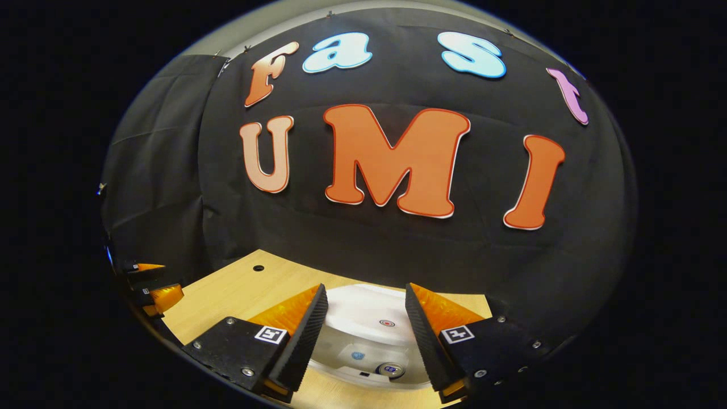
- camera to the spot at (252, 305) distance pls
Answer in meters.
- 0.437 m
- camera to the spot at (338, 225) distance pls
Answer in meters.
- 0.547 m
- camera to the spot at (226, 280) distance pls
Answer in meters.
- 0.521 m
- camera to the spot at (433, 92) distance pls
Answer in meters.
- 0.317 m
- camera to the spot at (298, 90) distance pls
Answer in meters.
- 0.396 m
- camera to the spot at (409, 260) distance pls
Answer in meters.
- 0.527 m
